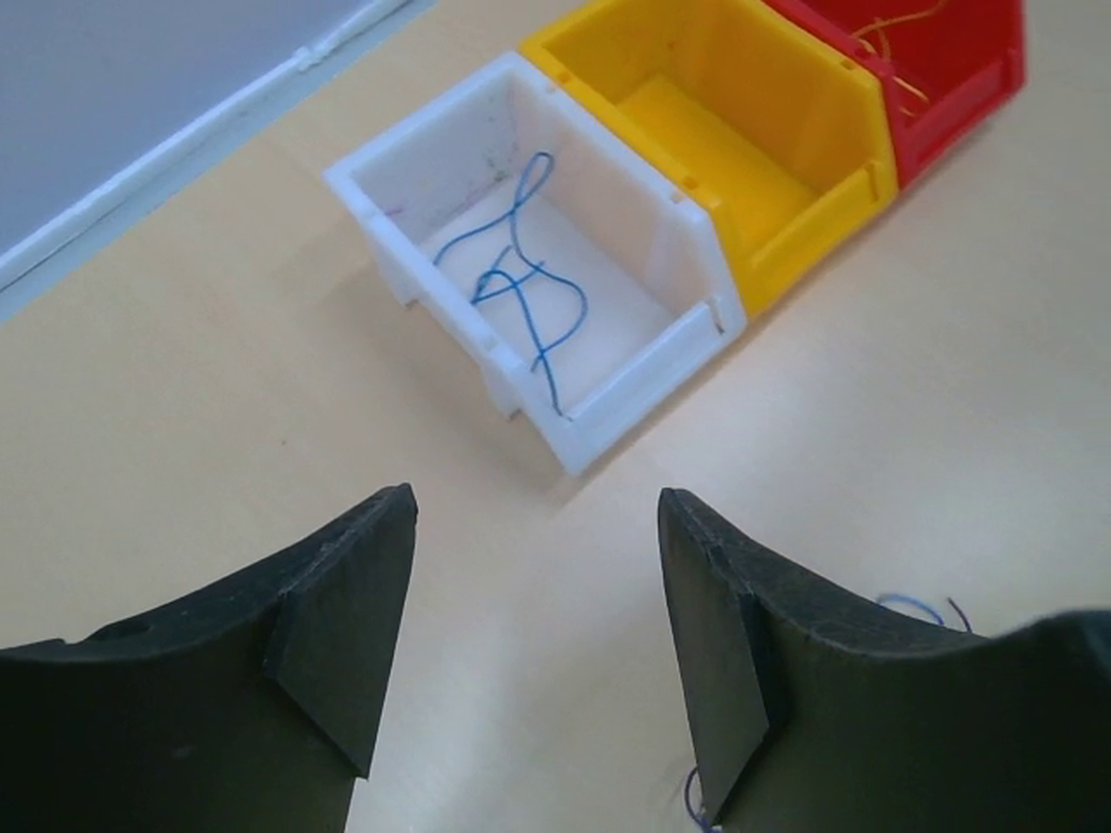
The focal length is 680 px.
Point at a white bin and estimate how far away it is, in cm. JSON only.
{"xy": [608, 224], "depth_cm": 35.6}
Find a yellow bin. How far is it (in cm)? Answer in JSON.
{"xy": [761, 122], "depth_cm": 39.1}
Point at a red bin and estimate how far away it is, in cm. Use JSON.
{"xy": [946, 59], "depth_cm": 40.1}
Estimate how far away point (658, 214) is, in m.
0.31
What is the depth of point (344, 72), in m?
0.44
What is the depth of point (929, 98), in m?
0.42
